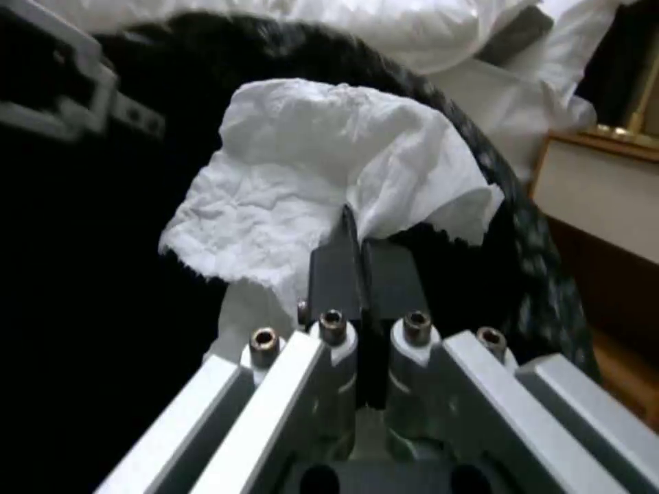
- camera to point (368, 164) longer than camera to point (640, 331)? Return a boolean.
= False
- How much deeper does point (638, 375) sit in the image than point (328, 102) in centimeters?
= 59.4
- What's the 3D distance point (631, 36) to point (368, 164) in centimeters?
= 118.0
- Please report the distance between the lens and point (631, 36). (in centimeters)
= 90.3
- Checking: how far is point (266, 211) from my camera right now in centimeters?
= 14.7
